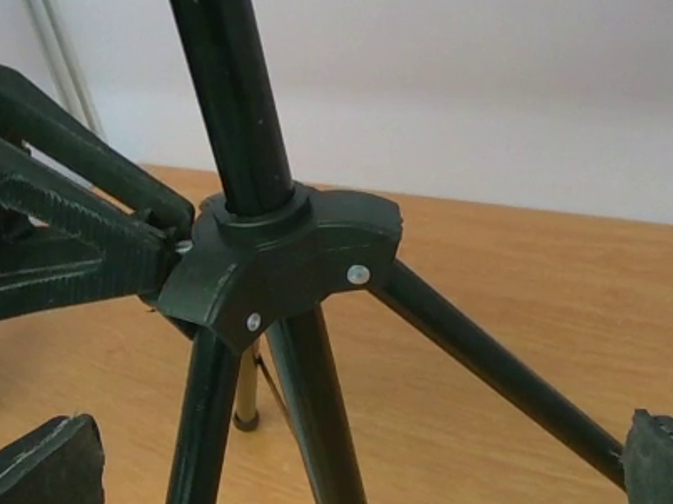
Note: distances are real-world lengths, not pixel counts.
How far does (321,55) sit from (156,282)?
0.575 metres

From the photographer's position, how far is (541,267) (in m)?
0.581

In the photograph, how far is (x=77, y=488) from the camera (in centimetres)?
9.0

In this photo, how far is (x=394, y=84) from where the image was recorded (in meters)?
0.673

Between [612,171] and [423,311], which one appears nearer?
[423,311]

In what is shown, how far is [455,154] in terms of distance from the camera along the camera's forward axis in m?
0.684

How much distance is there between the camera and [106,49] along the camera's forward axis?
0.866 metres

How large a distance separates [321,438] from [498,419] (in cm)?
27.1

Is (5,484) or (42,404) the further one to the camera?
(42,404)

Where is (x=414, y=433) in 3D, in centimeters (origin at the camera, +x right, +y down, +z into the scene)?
(5.4, 12.3, 45.2)

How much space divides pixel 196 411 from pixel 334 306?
1.374ft

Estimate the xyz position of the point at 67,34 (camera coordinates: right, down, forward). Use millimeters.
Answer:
(-366, -297, 888)

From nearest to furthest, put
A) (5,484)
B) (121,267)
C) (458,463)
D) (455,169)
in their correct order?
1. (5,484)
2. (121,267)
3. (458,463)
4. (455,169)

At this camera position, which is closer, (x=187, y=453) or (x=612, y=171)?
(x=187, y=453)

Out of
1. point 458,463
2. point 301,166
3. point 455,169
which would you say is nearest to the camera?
point 458,463

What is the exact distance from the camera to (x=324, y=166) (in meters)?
0.784

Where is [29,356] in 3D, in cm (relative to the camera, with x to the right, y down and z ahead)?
(-27.6, 9.3, 60.2)

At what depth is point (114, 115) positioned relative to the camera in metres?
0.932

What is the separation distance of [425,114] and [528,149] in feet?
0.369

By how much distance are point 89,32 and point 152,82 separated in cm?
11.2

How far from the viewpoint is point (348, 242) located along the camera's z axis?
17.3cm

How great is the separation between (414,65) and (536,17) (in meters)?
0.133

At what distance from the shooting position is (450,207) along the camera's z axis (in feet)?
2.285
